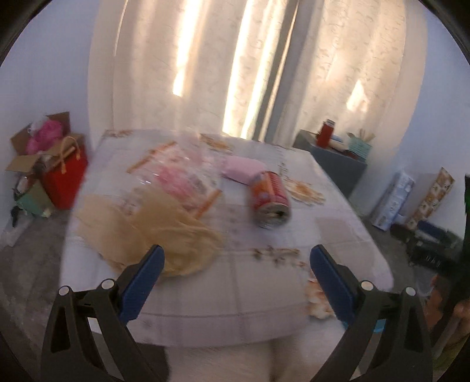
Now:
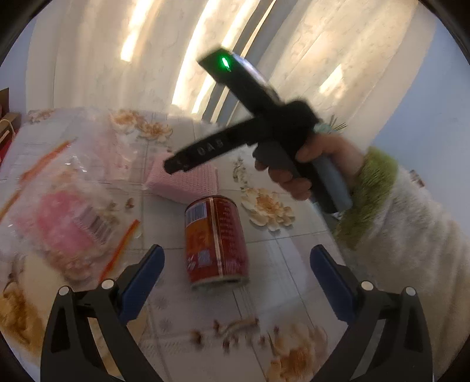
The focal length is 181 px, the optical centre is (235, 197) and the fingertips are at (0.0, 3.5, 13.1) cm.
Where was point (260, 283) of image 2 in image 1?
[300, 229]
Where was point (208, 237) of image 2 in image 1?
[265, 187]
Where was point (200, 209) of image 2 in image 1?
[260, 177]
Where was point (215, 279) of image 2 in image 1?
[270, 204]
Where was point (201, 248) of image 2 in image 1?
[262, 191]
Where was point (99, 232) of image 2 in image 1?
[200, 188]
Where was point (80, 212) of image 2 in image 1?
[190, 175]
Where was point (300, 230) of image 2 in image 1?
[329, 206]
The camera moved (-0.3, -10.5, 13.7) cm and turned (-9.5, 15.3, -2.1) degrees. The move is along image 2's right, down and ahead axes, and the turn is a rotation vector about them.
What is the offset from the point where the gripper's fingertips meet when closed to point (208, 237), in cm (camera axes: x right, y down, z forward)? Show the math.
Match in image 1: (265, 187)
Lens distortion: small
With the camera's turn undone = (265, 187) rotated by (9.5, -15.3, 2.1) degrees = (217, 157)
Disparity in y = 157 − 237 = -80 px
Pixels from centre = 157 − 197 = -40 px
Depth = (focal length × move down − pixels from centre × move ahead) ÷ disparity = (181 × (-10.5) − (-40) × 13.7) ÷ (-80) = (-1900.5 − (-548)) ÷ (-80) = -1352.5 ÷ (-80) = 16.9 cm
Right of the camera = (x − centre x) × depth ÷ focal length = (208 − 235) × 16.9 ÷ 181 = -2.5 cm
Down from the camera = (y − centre y) × depth ÷ focal length = (237 − 197) × 16.9 ÷ 181 = 3.7 cm
Offset = (right, down, depth) − fingertips = (-2.5, 3.7, 16.9) − (0.0, 3.5, 13.1) = (-2.5, 0.2, 3.8) cm
Is that point where the fingertips would close? no
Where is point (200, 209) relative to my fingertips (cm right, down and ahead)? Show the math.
Match in image 1: (260, 177)
Lens distortion: small
With the camera's turn undone = (260, 177) rotated by (9.5, -15.3, 2.1) degrees = (213, 146)
Disparity in y = 146 − 209 = -63 px
Pixels from centre = 146 − 197 = -51 px
Depth = (focal length × move down − pixels from centre × move ahead) ÷ disparity = (181 × (-10.5) − (-51) × 13.7) ÷ (-63) = (-1900.5 − (-698.7)) ÷ (-63) = -1201.8 ÷ (-63) = 19.1 cm
Right of the camera = (x − centre x) × depth ÷ focal length = (200 − 235) × 19.1 ÷ 181 = -3.7 cm
Down from the camera = (y − centre y) × depth ÷ focal length = (209 − 197) × 19.1 ÷ 181 = 1.3 cm
Offset = (right, down, depth) − fingertips = (-3.7, 1.3, 19.1) − (0.0, 3.5, 13.1) = (-3.7, -2.2, 6.0) cm
Is that point where the fingertips would close? no
